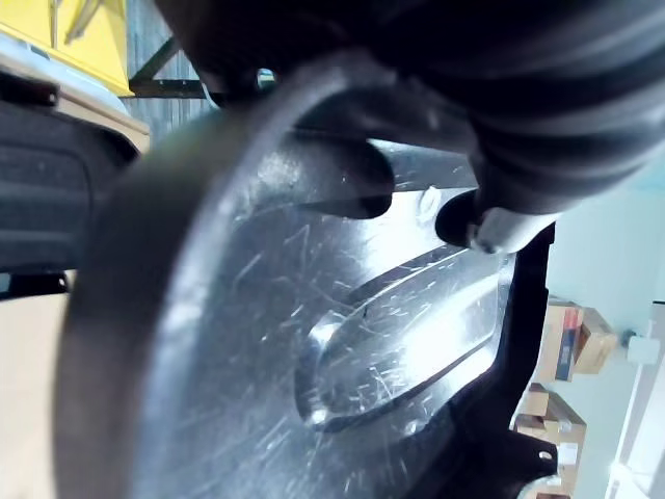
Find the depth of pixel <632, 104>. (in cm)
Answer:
Estimated at 4.3 cm.
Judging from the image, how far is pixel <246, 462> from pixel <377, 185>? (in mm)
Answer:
I'd say 114 mm.
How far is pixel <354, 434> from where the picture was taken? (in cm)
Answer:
Pixel <354, 434> sits about 16.8 cm away.
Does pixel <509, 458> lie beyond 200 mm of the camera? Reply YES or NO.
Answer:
YES
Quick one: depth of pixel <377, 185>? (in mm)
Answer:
116 mm.
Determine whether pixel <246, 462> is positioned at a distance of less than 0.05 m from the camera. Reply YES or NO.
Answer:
NO
